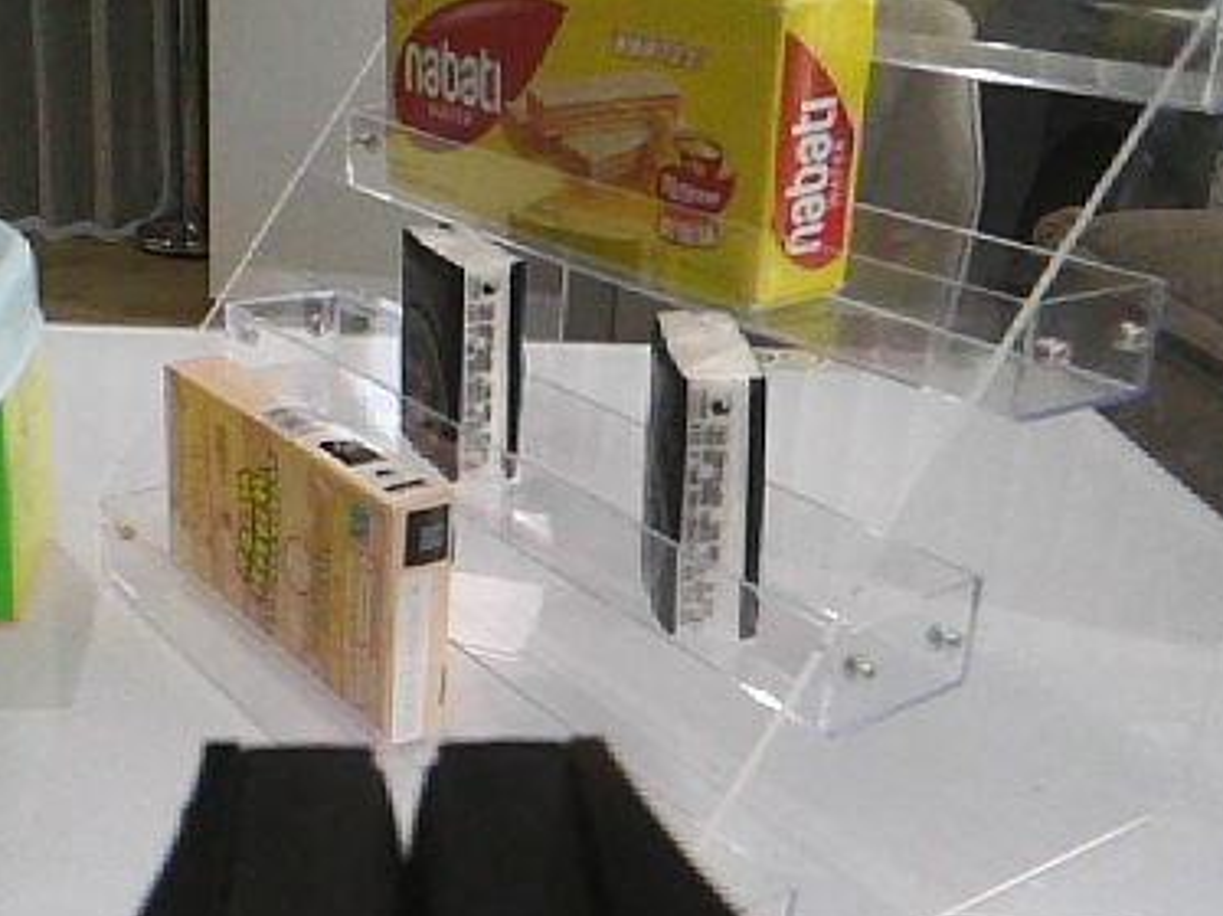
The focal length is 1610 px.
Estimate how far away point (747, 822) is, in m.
0.48
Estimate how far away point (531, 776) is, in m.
0.11
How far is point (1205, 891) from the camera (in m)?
0.46
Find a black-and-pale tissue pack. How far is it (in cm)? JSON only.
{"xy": [698, 475], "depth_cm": 40.9}
